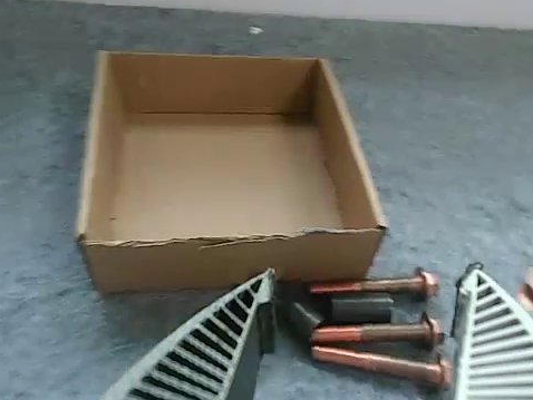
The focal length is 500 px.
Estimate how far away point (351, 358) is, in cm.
25.8
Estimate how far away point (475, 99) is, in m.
0.435
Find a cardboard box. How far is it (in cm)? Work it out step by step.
Position in the image: (224, 259)
Edge pixels: (83, 172), (369, 172)
Apparent size = 369 − 83 = 286 px
True size ≈ 15.3 cm
Distance from the camera = focal length × true size ÷ apparent size = 500 × 15.3 ÷ 286 = 26.7 cm
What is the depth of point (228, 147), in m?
0.354
